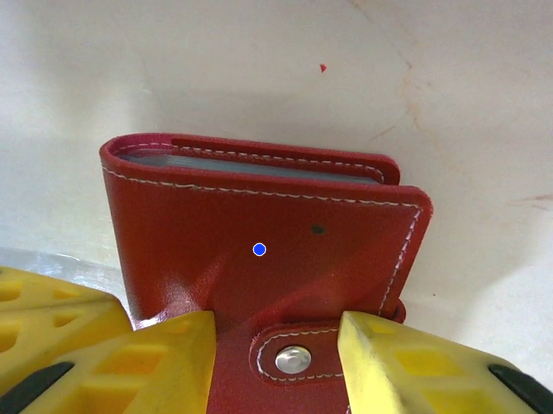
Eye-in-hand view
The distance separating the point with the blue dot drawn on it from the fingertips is 1.1 inches.
